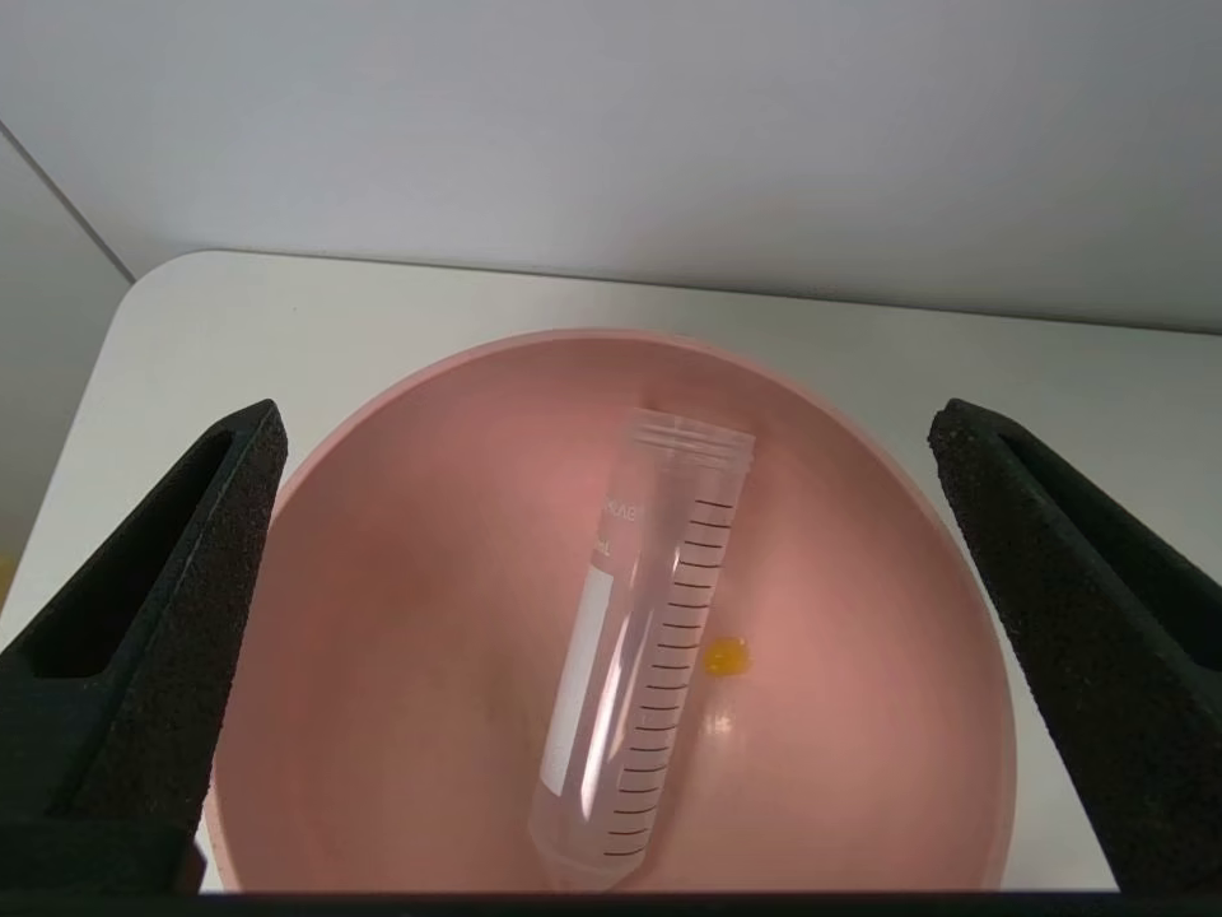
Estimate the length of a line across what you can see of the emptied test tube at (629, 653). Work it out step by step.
Real size ~ 2.9 cm
Edges: (572, 638), (693, 670)
Size in pixels = sqrt((693 - 572)**2 + (670 - 638)**2) = 125 px
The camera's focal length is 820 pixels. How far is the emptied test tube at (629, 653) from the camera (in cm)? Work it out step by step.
Distance = focal length * real size / size in pixels = 820 * 2.9 / 125 = 19.0 cm
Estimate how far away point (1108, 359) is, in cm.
25.8
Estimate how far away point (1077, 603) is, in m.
0.086
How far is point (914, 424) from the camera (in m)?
0.252
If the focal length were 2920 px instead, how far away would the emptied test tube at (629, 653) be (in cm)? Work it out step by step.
Distance = focal length * real size / size in pixels = 2920 * 2.9 / 125 = 67.7 cm
